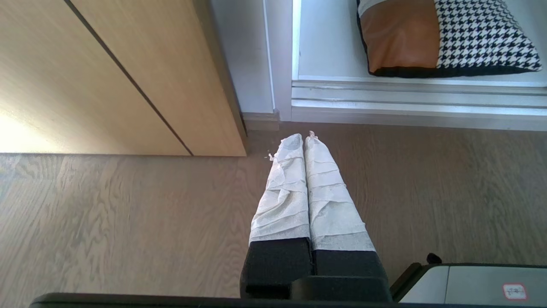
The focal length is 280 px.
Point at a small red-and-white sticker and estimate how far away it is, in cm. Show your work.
Pixel: (513, 289)
Opposite edges: (504, 291), (525, 291)
Apparent size = 525 − 504 = 21 px
Real size ≈ 3.0 cm
Depth = focal length × real size ÷ apparent size = 280 × 3.0 ÷ 21 = 40.0 cm
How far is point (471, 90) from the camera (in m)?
0.770
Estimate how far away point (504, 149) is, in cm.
77.3
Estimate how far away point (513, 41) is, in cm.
67.1
